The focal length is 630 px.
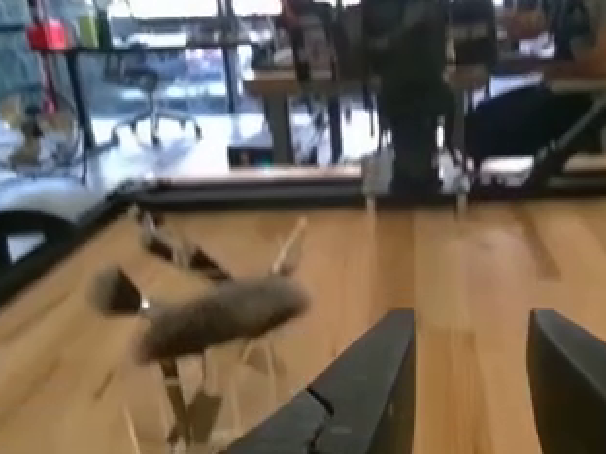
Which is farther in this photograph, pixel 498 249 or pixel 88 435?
pixel 498 249

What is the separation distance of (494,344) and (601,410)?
0.393 meters

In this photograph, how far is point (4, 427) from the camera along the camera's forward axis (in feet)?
1.415

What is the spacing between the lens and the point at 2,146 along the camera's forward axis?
13.898 ft

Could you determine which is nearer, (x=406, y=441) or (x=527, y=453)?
(x=406, y=441)

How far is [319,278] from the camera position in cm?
58.7

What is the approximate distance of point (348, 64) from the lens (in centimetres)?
55.8

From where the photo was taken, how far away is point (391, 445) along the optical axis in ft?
0.242

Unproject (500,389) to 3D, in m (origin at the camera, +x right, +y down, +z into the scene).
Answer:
(0.128, 0.106, 0.394)

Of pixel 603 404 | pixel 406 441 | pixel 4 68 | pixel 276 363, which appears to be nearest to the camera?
pixel 603 404

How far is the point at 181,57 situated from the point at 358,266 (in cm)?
381.3

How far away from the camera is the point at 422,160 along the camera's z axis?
731 mm

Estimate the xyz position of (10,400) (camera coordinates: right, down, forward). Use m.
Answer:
(-0.191, 0.116, 0.460)

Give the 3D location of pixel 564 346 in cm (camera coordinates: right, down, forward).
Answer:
(3.7, 1.7, 8.4)

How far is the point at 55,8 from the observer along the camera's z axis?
13.636 feet

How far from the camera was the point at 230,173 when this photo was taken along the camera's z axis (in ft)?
3.010

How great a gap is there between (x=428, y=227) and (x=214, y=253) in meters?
0.226

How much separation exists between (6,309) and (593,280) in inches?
20.20

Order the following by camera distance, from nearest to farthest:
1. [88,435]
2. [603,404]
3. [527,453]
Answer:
[603,404], [527,453], [88,435]

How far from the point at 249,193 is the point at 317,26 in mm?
302

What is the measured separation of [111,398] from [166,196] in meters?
0.416

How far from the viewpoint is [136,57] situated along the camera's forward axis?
4.217 metres

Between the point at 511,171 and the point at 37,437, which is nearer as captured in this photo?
the point at 37,437
